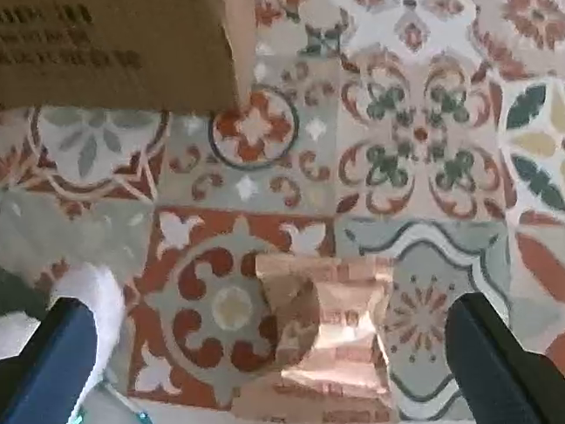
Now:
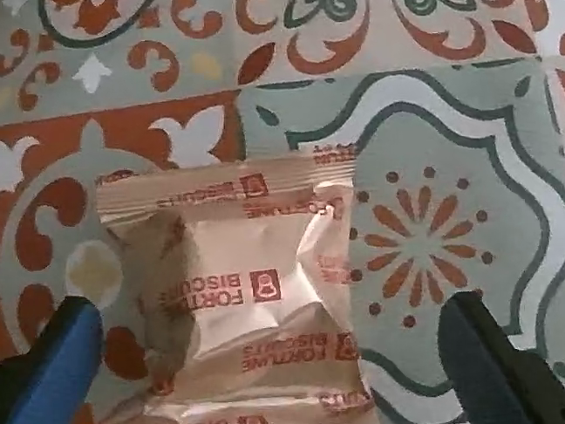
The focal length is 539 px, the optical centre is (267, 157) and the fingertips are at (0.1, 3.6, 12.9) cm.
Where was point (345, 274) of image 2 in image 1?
[382, 326]
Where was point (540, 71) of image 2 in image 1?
[505, 231]
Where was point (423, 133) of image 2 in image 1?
[433, 257]
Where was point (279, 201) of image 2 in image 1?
[357, 280]
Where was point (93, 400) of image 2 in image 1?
[218, 382]
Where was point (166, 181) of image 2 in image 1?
[296, 261]
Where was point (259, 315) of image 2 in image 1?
[347, 333]
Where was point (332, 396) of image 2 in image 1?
[372, 385]
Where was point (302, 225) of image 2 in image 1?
[370, 293]
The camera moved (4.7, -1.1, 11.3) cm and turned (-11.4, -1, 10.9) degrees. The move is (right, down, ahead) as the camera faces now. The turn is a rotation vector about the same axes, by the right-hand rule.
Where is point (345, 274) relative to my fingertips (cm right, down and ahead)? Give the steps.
In image 1: (382, 326)
Lens distortion: too large to triangulate
Estimated depth ≈ 13.1 cm
Right of the camera = (x - centre x) · depth / focal length = (345 - 267) · 13.1 / 539 = 1.9 cm
Down from the camera = (y - centre y) · depth / focal length = (274 - 157) · 13.1 / 539 = 2.8 cm
Offset = (right, down, depth) - fingertips = (1.9, 2.8, 13.1) - (0.1, 3.6, 12.9) = (1.8, -0.8, 0.2) cm
Would the fingertips close on that exact spot? yes
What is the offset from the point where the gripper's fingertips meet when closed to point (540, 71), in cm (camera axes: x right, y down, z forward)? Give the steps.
In image 1: (505, 231)
Lens distortion: too large to triangulate
Estimated depth ≈ 14.5 cm
Right of the camera ≈ 8.1 cm
Down from the camera ≈ -2.6 cm
Offset = (right, down, depth) - fingertips = (8.1, -2.6, 14.5) - (0.1, 3.6, 12.9) = (8.0, -6.2, 1.6) cm
Would the fingertips close on that exact spot? no
